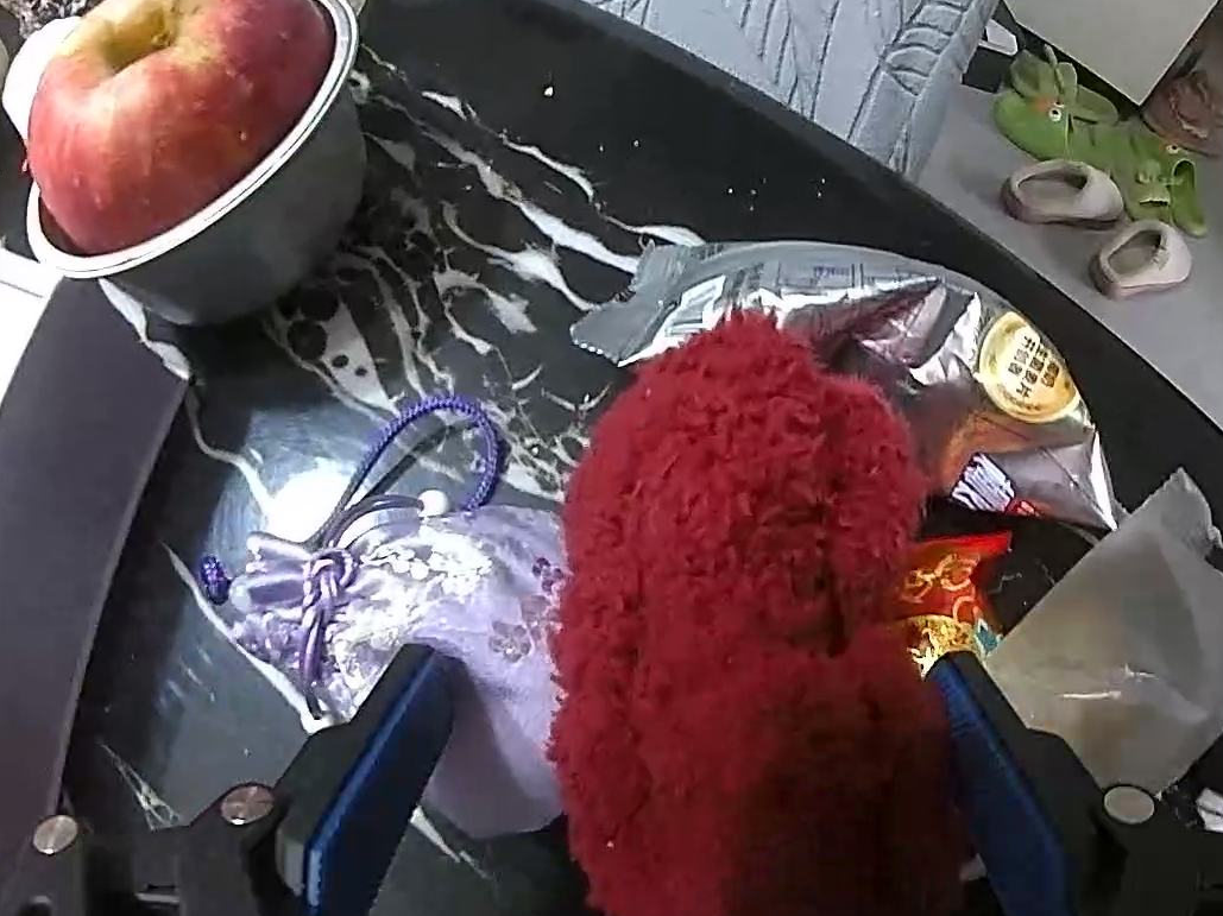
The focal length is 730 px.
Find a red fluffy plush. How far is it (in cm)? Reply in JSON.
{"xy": [745, 736], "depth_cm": 8.7}
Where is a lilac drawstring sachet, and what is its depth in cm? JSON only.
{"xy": [396, 569], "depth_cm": 12.3}
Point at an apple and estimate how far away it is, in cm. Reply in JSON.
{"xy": [191, 70], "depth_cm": 10.6}
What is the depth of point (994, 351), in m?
0.130
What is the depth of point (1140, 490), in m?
0.176
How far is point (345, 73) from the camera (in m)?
0.132
